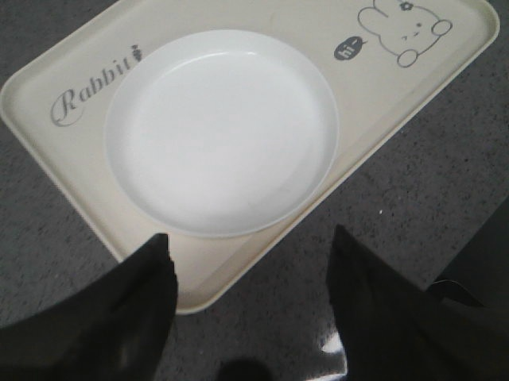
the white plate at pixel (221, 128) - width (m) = 0.182
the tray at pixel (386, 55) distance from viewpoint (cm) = 33.9
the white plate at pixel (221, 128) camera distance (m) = 0.320
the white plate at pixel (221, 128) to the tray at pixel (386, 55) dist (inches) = 6.2
